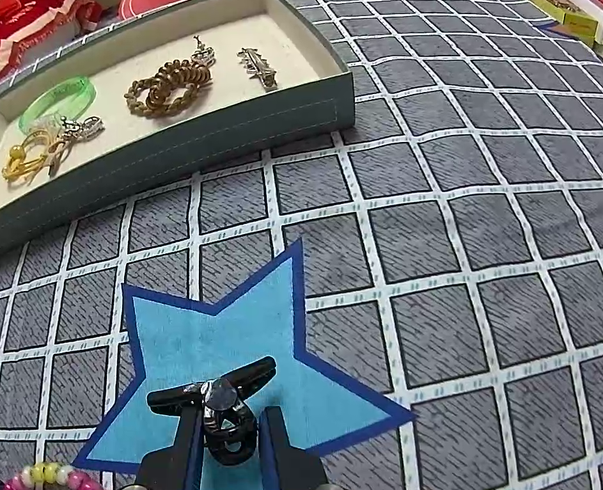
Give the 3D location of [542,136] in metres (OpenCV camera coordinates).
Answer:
(0.146, -0.071, 0.199)

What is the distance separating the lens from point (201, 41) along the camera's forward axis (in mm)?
306

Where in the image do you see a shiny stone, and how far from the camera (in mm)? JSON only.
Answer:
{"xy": [222, 403], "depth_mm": 107}

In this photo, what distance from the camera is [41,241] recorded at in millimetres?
201

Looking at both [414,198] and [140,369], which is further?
[414,198]

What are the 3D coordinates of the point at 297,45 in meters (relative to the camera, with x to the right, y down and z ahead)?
(0.003, -0.154, 0.274)

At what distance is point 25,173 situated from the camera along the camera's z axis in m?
0.234

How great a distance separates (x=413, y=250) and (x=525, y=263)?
0.176ft

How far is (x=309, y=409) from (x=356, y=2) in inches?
13.99

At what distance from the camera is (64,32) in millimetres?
1520

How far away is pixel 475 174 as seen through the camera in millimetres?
185

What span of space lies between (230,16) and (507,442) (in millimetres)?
373

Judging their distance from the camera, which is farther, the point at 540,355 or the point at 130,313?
the point at 130,313

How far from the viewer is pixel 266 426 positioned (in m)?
0.100

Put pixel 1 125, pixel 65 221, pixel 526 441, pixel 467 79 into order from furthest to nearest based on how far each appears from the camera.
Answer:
pixel 1 125, pixel 467 79, pixel 65 221, pixel 526 441

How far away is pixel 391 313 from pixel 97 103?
0.273m

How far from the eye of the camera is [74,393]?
144mm

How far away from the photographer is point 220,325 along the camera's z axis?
0.510ft
